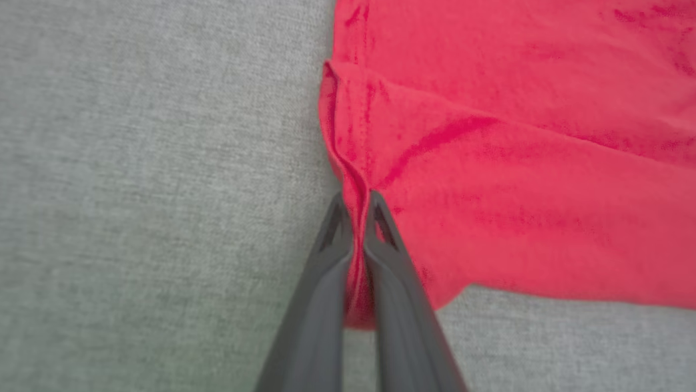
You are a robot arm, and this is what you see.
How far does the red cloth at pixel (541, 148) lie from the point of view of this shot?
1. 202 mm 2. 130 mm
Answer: 2.
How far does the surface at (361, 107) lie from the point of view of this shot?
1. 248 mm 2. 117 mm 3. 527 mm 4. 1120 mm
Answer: 2.
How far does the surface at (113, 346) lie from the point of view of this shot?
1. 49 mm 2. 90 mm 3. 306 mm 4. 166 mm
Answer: 2.
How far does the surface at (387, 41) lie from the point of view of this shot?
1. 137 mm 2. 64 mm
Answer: 1.
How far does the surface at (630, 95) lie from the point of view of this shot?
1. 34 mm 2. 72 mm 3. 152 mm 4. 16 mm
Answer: 3.
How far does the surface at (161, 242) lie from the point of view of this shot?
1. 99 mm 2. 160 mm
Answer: 1.
